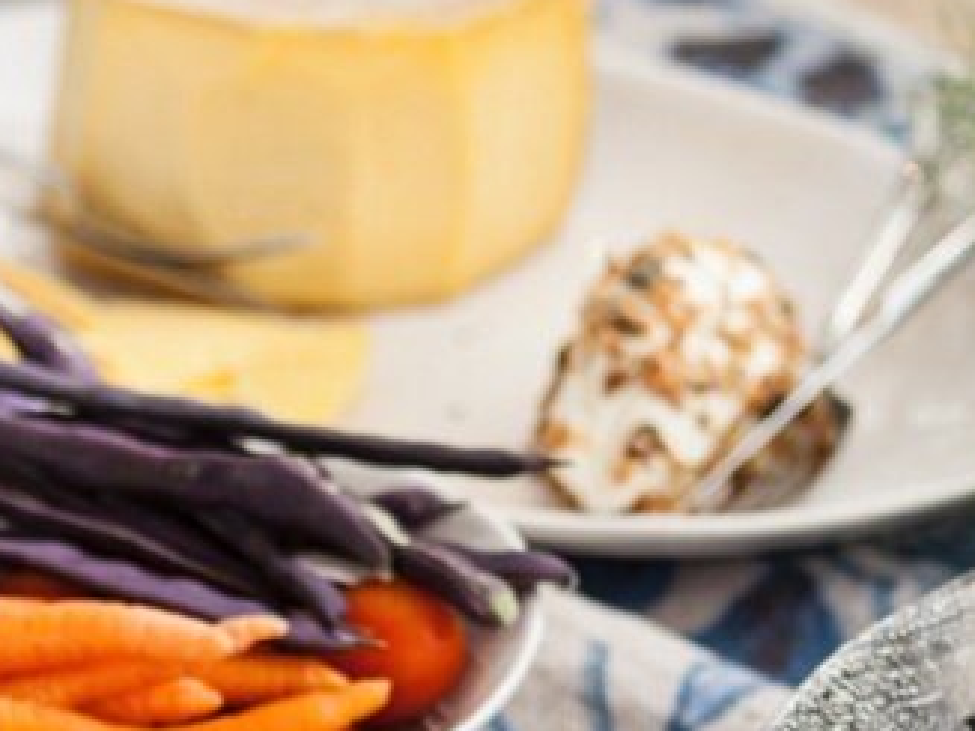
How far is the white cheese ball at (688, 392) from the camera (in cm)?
121.4
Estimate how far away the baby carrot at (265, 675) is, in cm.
101.2
